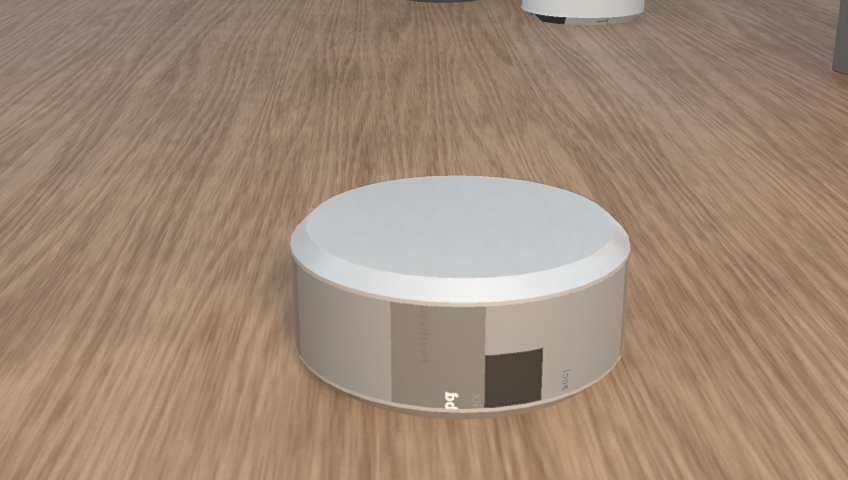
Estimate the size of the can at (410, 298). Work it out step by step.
Actual size: about 8.0 cm
Edges: (293, 298), (626, 298)
Apparent size = 626 - 293 = 333 px
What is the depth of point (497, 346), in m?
0.246
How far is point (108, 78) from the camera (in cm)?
60.7
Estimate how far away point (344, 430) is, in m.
0.252
